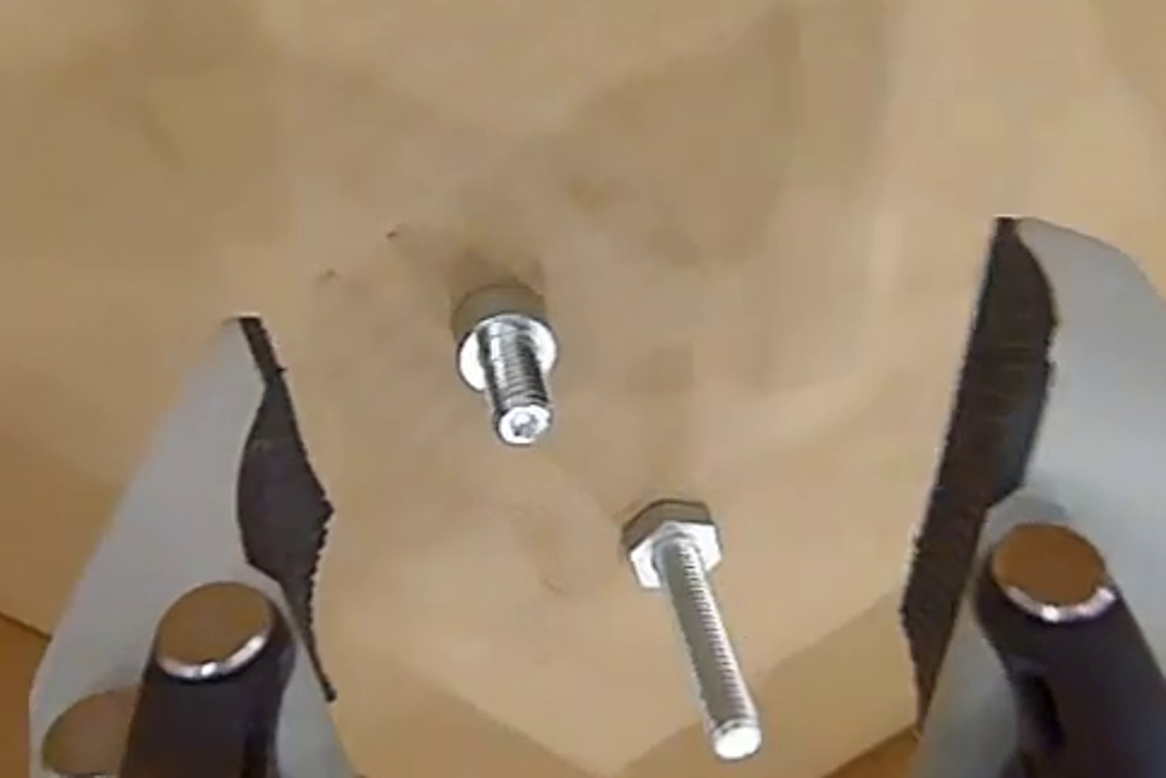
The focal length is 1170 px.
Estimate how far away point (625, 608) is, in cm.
19.1
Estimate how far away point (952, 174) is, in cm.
15.7
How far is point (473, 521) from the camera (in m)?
0.171
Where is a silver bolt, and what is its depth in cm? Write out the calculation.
Pixel: (670, 540)
Endpoints: (664, 502), (718, 757)
Size in the image = sqrt((718 - 664)**2 + (757 - 502)**2) = 261 px
Physical size ~ 3.8 cm
Depth = focal length * physical size / size in the image = 1170 * 3.8 / 261 = 17.0 cm
